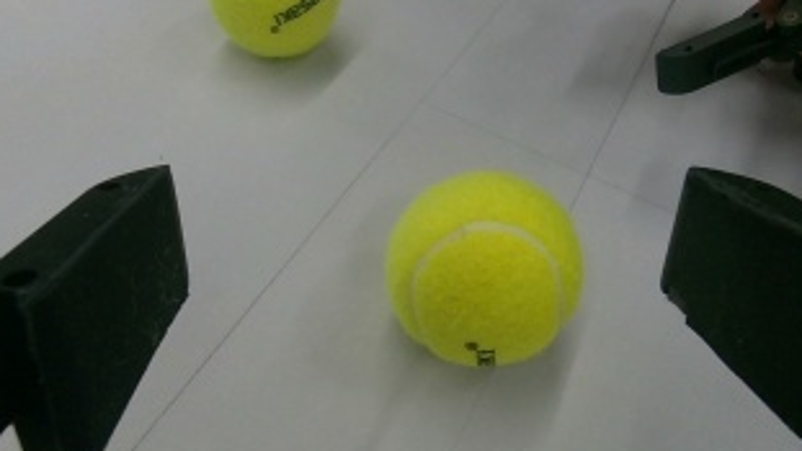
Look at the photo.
### Please work out how wide the tennis ball at (483,256) is.
6.3 centimeters

